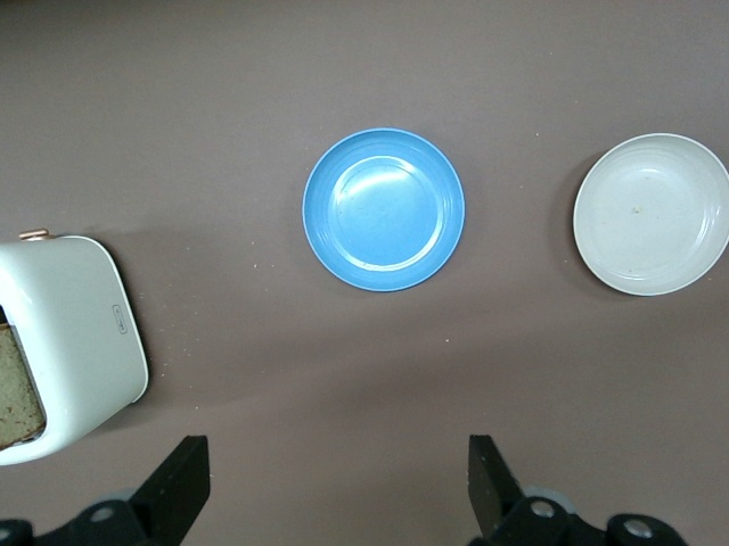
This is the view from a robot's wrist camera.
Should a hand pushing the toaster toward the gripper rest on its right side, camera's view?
No
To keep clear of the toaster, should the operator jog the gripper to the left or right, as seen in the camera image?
Right
